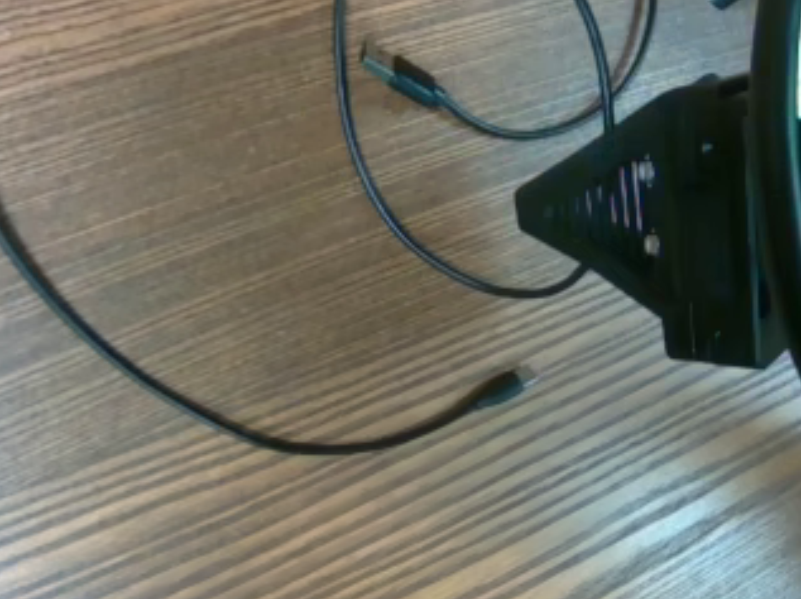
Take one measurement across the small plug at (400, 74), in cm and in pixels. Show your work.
True size: about 3.3 cm
Edges: (362, 49), (438, 99)
Size in the image = sqrt((438 - 362)^2 + (99 - 49)^2) = 91 px
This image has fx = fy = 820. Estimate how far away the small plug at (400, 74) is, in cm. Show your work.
Depth = focal length * true size / size in the image = 820 * 3.3 / 91 = 29.7 cm
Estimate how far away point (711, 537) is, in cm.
38.8
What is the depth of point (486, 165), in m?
0.324
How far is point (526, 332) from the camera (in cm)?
33.8
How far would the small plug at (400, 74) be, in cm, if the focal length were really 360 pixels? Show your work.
Depth = focal length * true size / size in the image = 360 * 3.3 / 91 = 13.1 cm
